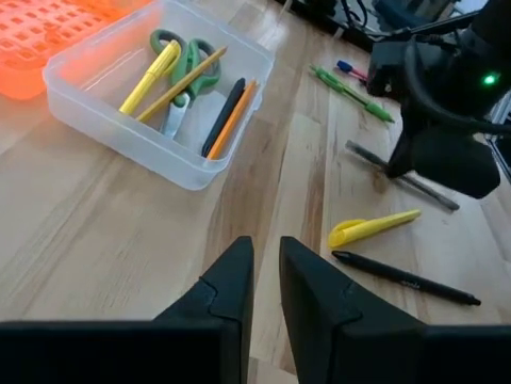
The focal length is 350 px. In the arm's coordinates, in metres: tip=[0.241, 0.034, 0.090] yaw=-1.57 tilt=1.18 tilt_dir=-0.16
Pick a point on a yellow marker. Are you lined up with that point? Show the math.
Yellow marker: at (164, 64)
Spot straight below the gripper: (186, 364)
Gap right in the image ≈ -0.058 m
Gap up in the image ≈ 0.234 m
Image right, in the arm's axes = (cos(yaw), sin(yaw)) = (cos(-1.57), sin(-1.57)) = (0.001, -1.000)
Image up, in the arm's axes = (-sin(yaw), cos(yaw)) = (1.000, 0.001)
Move = gap right × image right + gap up × image up = -0.058 × (0.001, -1.000) + 0.234 × (1.000, 0.001) = (0.234, 0.058) m
New position = tip + move = (0.241, 0.034) + (0.234, 0.058) = (0.475, 0.092) m
Length of the move = √(0.234² + 0.058²) = 0.241 m
Lined up (within 0.02 m)? 0.241 ≥ 0.02, so no
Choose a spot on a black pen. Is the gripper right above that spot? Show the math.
Black pen: at (365, 265)
Spot straight below the gripper: (186, 364)
Gap right in the image ≈ 0.132 m
Gap up in the image ≈ 0.090 m
Image right, in the arm's axes = (cos(yaw), sin(yaw)) = (cos(-1.57), sin(-1.57)) = (0.001, -1.000)
Image up, in the arm's axes = (-sin(yaw), cos(yaw)) = (1.000, 0.001)
Move = gap right × image right + gap up × image up = 0.132 × (0.001, -1.000) + 0.090 × (1.000, 0.001) = (0.090, -0.132) m
New position = tip + move = (0.241, 0.034) + (0.090, -0.132) = (0.331, -0.098) m
Length of the move = √(0.090² + (-0.132)²) = 0.160 m
Lined up (within 0.02 m)? 0.160 ≥ 0.02, so no
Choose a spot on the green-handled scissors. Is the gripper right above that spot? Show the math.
Green-handled scissors: at (197, 46)
Spot straight below the gripper: (186, 364)
Gap right in the image ≈ -0.033 m (measured parallel to the ground, though from here the point appears right of the landing spot)
Gap up in the image ≈ 0.303 m
Image right, in the arm's axes = (cos(yaw), sin(yaw)) = (cos(-1.57), sin(-1.57)) = (0.001, -1.000)
Image up, in the arm's axes = (-sin(yaw), cos(yaw)) = (1.000, 0.001)
Move = gap right × image right + gap up × image up = -0.033 × (0.001, -1.000) + 0.303 × (1.000, 0.001) = (0.303, 0.033) m
New position = tip + move = (0.241, 0.034) + (0.303, 0.033) = (0.544, 0.067) m
Length of the move = √(0.303² + 0.033²) = 0.305 m
Lined up (within 0.02 m)? 0.305 ≥ 0.02, so no
